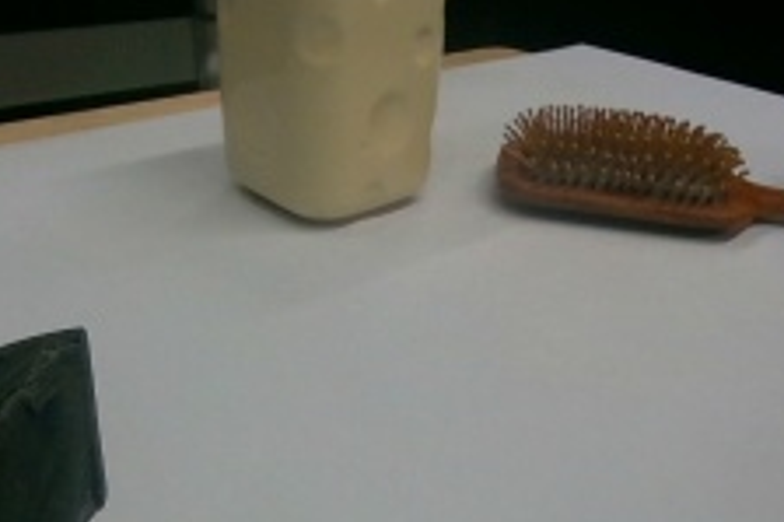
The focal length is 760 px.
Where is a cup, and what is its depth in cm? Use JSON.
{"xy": [327, 5], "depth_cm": 30.0}
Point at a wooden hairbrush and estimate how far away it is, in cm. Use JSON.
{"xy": [600, 162], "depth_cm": 36.8}
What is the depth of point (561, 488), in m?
0.221
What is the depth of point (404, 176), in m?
0.369
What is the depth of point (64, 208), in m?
0.360
